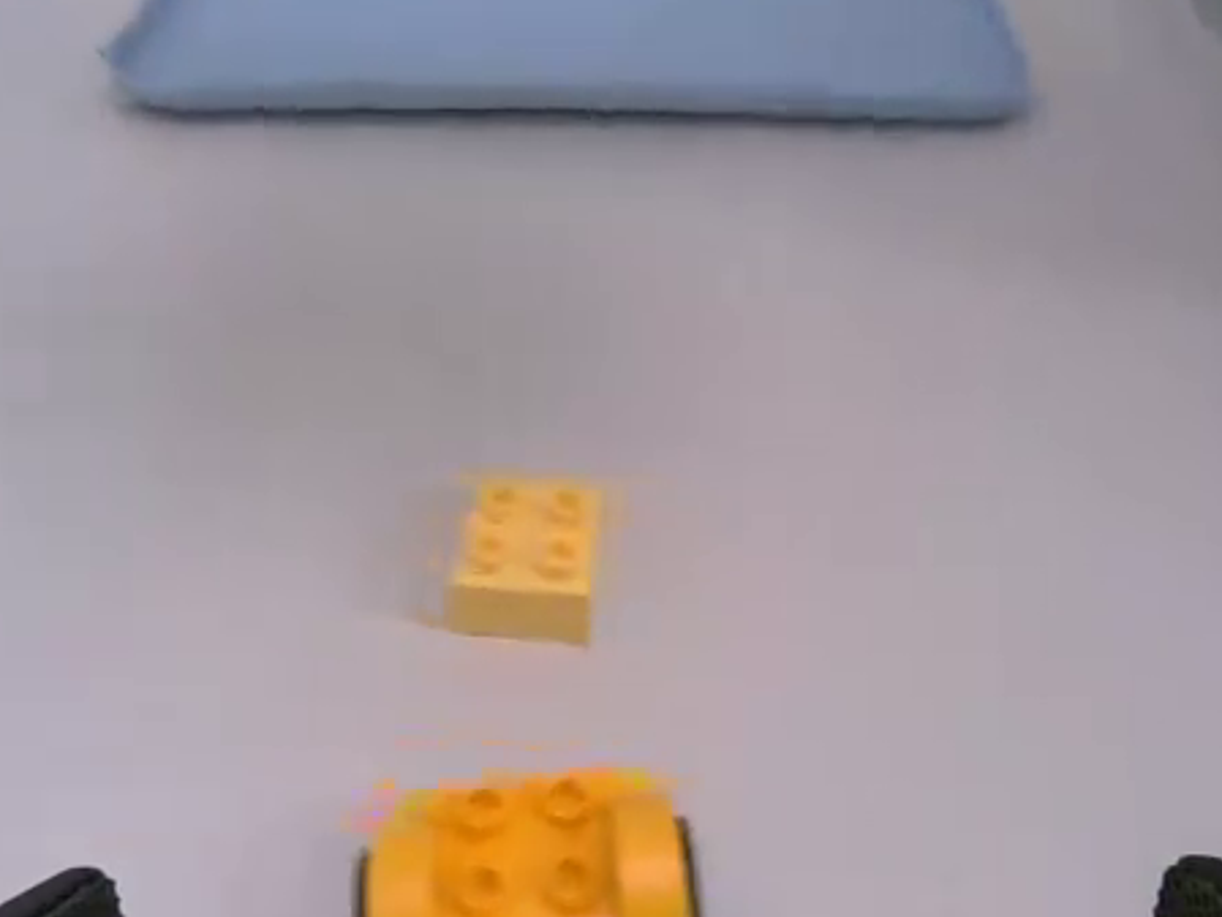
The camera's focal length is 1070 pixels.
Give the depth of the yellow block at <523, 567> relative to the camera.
25.0 cm

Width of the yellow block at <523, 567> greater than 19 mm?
Yes

